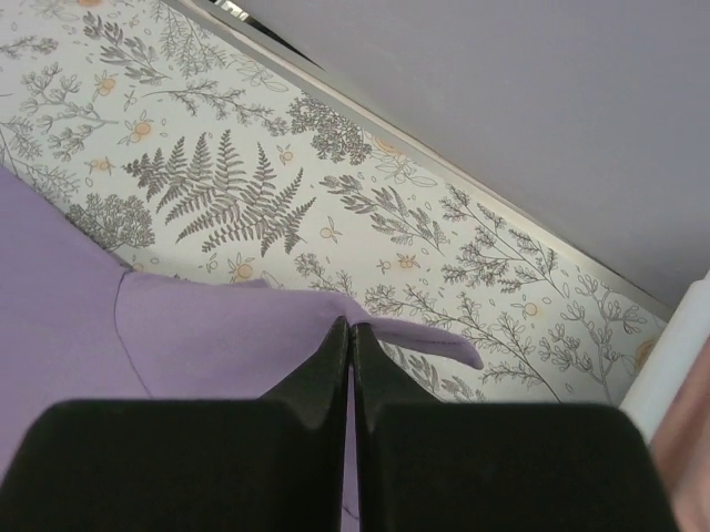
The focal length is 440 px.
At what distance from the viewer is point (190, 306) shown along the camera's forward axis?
1.006 ft

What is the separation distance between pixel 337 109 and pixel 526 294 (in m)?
0.21

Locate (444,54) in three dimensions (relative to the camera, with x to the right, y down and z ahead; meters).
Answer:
(0.054, -0.131, 0.263)

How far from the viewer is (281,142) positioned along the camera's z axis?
353 mm

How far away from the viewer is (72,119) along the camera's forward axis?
36.1 cm

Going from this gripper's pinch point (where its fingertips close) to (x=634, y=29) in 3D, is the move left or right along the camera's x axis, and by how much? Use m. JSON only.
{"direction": "right", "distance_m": 0.119}

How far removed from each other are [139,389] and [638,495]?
1.066 ft

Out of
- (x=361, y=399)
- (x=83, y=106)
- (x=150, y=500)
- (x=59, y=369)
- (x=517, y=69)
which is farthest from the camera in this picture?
(x=83, y=106)

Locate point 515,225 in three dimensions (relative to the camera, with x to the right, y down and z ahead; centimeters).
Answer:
(12.2, -3.5, 33.1)

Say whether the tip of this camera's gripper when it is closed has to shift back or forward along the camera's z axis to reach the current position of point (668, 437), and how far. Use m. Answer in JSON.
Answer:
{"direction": "forward", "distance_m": 0.048}

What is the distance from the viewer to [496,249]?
0.33 metres

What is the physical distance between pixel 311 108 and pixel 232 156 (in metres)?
0.08

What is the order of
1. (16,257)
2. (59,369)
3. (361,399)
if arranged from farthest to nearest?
(16,257) > (59,369) > (361,399)

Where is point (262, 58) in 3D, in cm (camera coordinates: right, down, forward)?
(-8.1, -18.5, 37.7)

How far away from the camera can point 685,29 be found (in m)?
0.17

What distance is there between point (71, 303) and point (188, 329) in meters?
0.09

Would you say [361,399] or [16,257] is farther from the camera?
[16,257]

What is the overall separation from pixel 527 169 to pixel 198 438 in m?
0.31

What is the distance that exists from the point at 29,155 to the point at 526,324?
0.41m

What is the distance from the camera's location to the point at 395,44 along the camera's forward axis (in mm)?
283

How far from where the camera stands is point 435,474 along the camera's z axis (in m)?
0.03

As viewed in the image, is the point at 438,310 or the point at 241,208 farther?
the point at 241,208

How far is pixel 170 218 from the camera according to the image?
1.100 ft

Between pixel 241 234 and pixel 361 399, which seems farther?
pixel 241 234

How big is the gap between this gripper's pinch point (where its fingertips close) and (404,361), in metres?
0.16

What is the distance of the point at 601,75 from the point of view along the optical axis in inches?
8.20

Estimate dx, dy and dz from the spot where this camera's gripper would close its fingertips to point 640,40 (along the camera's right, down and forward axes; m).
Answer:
(0.123, -0.117, 0.034)
